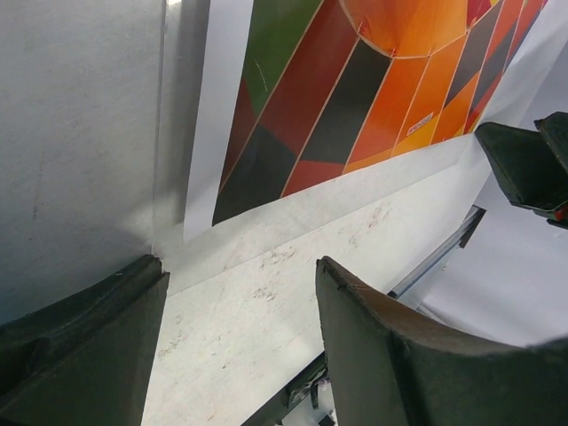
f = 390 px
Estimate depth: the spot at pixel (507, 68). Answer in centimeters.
30.2 centimeters
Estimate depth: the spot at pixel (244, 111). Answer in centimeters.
13.5 centimeters
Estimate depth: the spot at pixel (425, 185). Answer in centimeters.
33.8 centimeters
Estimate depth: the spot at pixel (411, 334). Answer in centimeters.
7.5 centimeters
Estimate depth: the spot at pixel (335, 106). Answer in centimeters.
17.1 centimeters
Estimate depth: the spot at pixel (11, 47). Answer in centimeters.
7.5 centimeters
